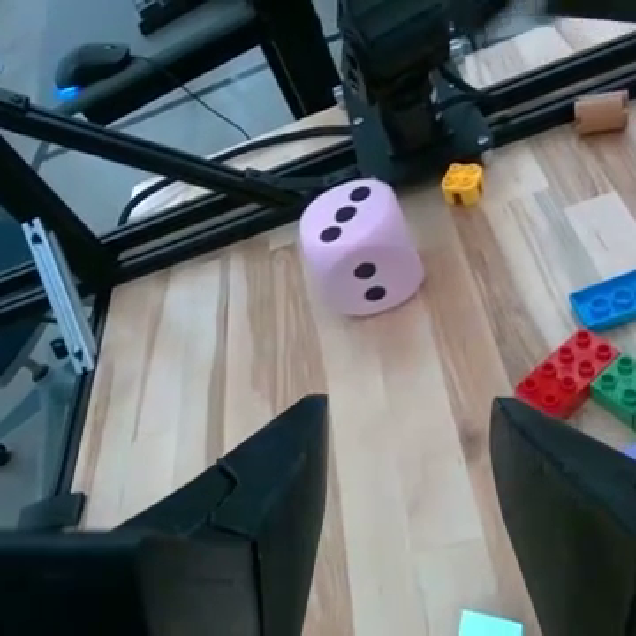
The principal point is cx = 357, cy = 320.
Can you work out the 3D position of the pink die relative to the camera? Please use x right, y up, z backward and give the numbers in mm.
1, 51, -421
